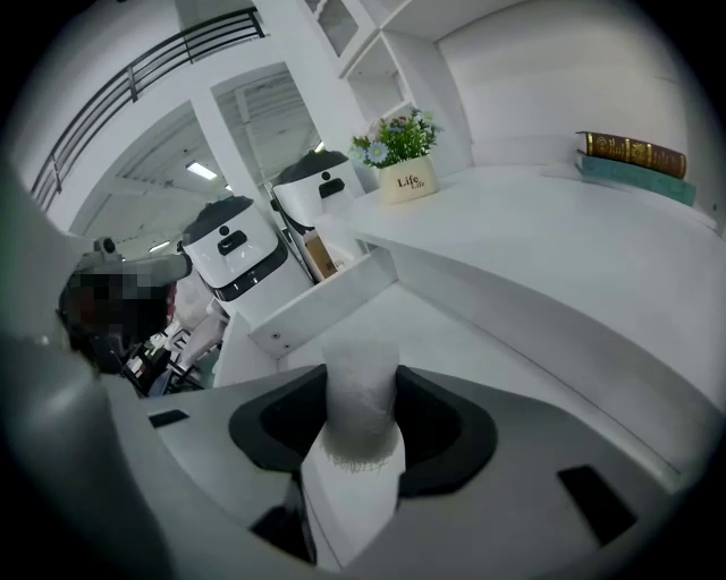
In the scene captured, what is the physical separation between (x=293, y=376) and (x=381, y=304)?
24.4 cm

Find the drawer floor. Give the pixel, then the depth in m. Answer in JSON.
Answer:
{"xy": [465, 334], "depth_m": 0.203}

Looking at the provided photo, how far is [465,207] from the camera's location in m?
0.21

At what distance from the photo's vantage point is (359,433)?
8.1 centimetres

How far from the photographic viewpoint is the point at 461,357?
0.604ft

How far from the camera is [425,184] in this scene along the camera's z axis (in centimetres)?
29.7

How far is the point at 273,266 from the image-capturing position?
97.7 cm

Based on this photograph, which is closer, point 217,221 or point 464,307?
point 464,307

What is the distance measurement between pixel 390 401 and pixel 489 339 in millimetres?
173

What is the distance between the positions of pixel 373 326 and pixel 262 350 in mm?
199

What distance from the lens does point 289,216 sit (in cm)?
102.2

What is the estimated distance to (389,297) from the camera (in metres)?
0.32

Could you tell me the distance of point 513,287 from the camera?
94 millimetres

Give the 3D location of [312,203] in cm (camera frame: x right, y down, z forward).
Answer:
(-29.6, -48.8, 92.4)

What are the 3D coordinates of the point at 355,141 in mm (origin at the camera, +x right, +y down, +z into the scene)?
(-14, -276, 267)

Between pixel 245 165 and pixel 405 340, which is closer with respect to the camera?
pixel 405 340

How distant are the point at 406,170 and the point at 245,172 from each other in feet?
5.49

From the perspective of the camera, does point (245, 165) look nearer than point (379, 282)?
No
